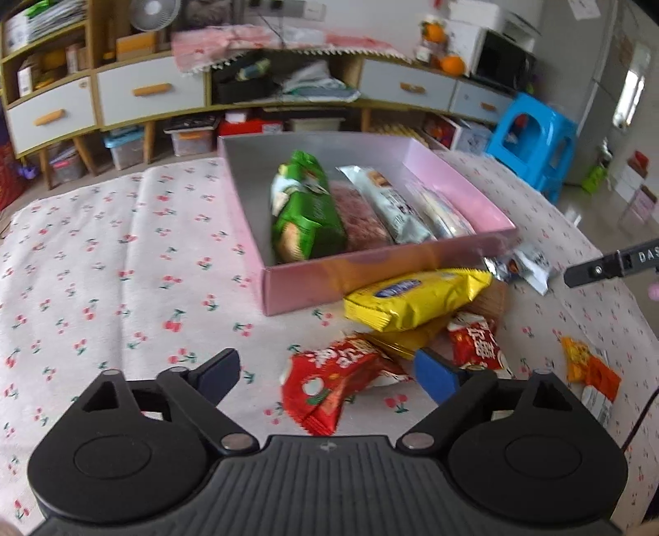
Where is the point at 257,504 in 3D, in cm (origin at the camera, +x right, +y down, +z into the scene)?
(-1.2, 3.9, 4.1)

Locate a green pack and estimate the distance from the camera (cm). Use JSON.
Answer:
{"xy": [306, 215], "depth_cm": 19.0}

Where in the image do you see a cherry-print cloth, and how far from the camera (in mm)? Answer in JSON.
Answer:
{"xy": [123, 248], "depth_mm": 223}

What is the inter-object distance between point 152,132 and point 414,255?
1046mm

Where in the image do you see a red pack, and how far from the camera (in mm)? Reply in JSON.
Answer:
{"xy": [334, 379], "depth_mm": 134}

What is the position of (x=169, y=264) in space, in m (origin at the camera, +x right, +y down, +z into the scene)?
(-0.123, -0.012, 0.219)

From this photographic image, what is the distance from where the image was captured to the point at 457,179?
319 mm

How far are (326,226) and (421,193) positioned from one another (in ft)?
0.561

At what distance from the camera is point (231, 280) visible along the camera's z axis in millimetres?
217

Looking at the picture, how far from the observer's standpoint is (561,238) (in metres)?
0.349

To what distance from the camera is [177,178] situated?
0.981ft

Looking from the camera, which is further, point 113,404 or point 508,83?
point 508,83

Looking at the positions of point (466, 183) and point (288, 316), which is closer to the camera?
point (288, 316)

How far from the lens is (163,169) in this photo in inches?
12.09

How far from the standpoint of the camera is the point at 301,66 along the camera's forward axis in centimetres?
93.6

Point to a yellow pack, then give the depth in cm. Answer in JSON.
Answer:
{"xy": [416, 297], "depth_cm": 17.3}

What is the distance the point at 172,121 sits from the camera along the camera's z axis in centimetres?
85.8

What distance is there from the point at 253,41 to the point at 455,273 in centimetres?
97.9

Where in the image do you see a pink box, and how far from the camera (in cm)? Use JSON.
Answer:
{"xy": [453, 189], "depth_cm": 32.8}

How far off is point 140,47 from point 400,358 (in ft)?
3.463

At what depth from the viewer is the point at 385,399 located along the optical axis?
0.172 m

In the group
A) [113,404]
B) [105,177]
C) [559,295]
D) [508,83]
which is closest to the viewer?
[113,404]
